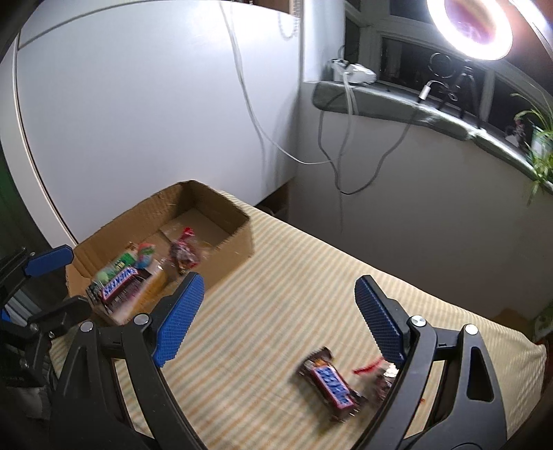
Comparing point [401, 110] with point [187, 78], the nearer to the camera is point [187, 78].
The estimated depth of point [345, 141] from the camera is 0.525 meters.
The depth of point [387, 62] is 0.859 meters.
